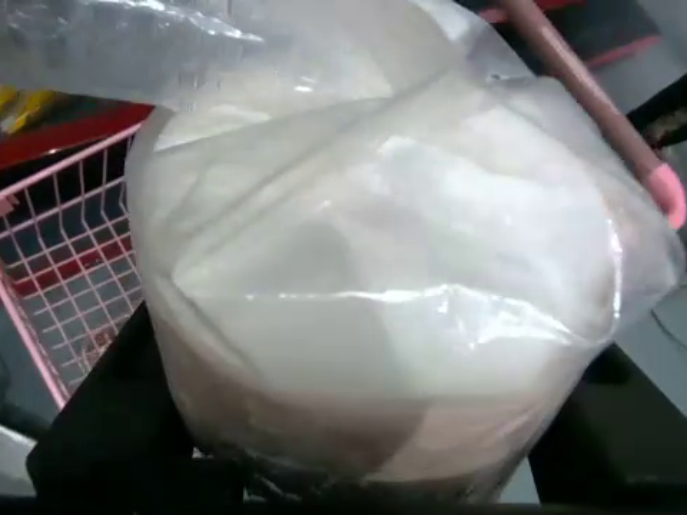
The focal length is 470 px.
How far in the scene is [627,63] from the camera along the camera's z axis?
2.118m

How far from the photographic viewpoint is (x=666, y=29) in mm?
2280

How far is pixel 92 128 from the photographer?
0.698 m

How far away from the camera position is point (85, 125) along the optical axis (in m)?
0.690

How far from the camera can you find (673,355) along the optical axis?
5.302ft

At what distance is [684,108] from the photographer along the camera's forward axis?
1501 millimetres

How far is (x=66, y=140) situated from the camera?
0.687m

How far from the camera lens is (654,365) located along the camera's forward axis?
61.91 inches

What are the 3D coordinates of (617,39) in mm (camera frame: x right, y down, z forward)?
(1088, -872, 1953)

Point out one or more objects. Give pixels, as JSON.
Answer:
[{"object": "cart", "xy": [56, 258]}, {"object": "plastic-wrapped pack", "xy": [385, 258]}]
